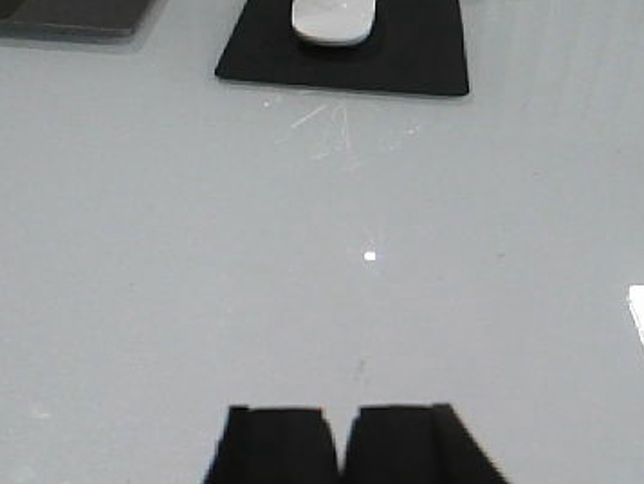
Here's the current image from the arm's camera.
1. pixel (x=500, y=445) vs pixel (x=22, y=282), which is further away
Pixel (x=22, y=282)
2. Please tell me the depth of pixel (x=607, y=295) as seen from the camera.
About 0.398 m
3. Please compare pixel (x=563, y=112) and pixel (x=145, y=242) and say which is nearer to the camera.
Pixel (x=145, y=242)
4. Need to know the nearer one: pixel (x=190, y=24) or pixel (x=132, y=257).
Pixel (x=132, y=257)
